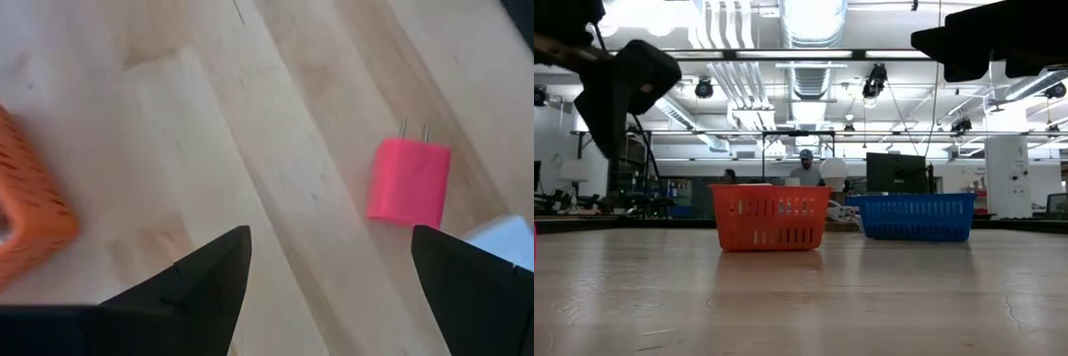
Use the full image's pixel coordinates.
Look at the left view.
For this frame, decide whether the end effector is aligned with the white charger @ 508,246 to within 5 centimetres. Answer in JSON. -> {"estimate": false}
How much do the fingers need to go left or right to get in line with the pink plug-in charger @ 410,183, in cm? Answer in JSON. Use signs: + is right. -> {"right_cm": 3.8}
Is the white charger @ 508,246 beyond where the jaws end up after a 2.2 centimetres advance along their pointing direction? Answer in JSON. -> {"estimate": true}
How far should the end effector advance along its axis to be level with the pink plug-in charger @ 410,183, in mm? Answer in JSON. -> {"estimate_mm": 39}
